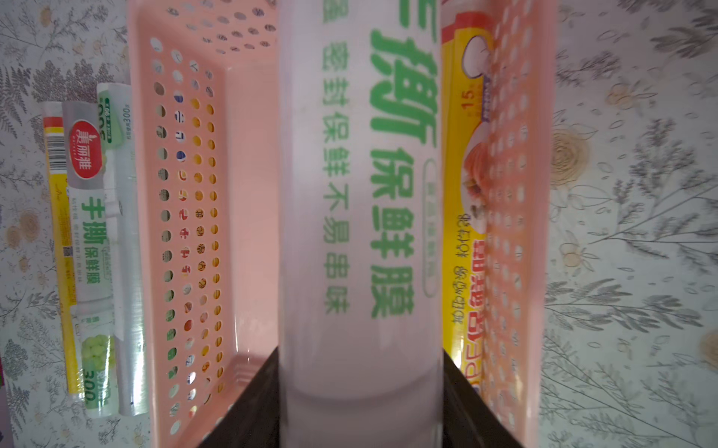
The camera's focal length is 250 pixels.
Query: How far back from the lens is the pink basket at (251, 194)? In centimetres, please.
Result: 24.8 centimetres
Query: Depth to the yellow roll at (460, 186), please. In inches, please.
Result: 6.8 inches
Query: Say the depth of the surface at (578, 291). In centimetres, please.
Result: 19.0 centimetres
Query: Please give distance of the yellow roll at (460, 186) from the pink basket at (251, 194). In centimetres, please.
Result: 19.0 centimetres
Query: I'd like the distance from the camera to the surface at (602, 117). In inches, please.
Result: 7.1 inches
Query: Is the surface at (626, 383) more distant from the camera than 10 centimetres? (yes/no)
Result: Yes
